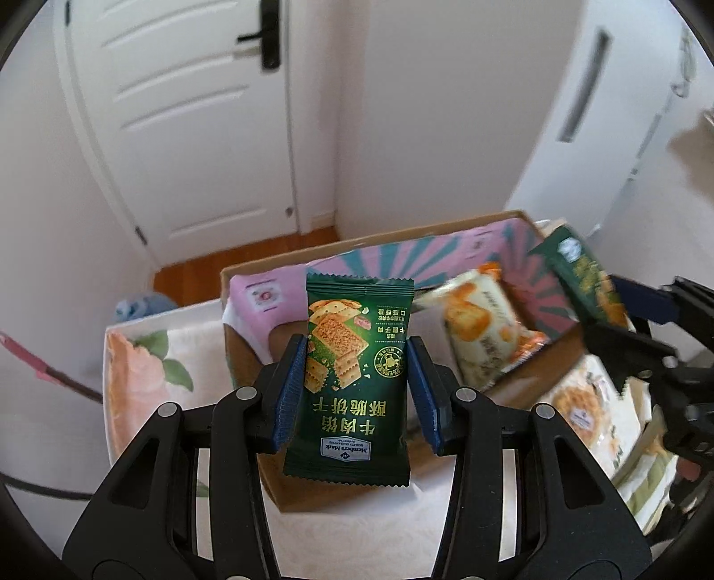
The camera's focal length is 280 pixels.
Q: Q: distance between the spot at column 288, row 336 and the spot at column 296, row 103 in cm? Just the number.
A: 88.7
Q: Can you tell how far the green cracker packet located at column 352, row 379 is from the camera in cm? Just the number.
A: 10.4
